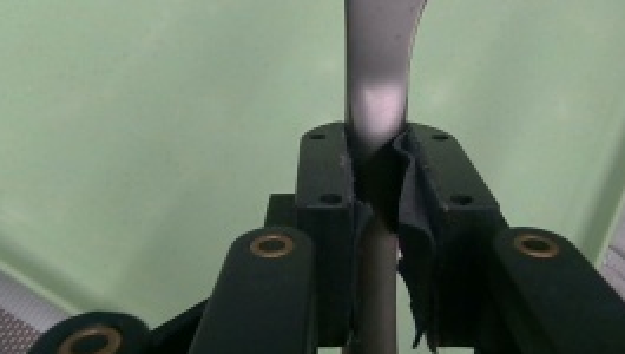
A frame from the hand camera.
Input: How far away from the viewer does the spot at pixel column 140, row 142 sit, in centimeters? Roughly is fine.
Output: 20 centimeters
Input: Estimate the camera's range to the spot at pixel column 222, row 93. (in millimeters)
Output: 210 millimeters
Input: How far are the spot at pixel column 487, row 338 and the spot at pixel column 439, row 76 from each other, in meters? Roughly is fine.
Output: 0.17 meters
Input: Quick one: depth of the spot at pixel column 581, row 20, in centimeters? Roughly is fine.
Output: 25 centimeters
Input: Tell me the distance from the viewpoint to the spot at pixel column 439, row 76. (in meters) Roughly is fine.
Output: 0.23 meters
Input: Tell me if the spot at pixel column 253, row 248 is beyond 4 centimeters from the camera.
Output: yes
